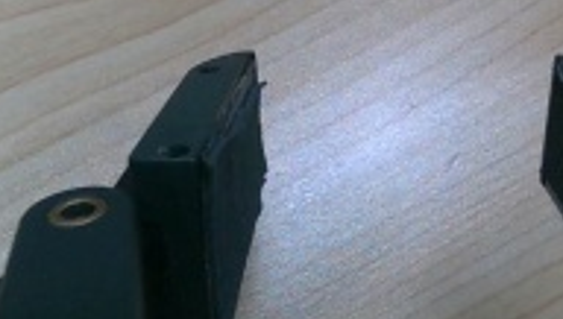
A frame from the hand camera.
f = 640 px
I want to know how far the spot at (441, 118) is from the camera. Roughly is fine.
Approx. 0.14 metres
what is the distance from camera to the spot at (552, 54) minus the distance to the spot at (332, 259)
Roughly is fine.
Approx. 0.02 metres
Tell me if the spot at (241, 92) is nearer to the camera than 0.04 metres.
No
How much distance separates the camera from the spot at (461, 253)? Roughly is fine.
Approx. 0.12 metres
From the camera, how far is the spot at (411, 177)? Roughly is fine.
Approx. 0.13 metres
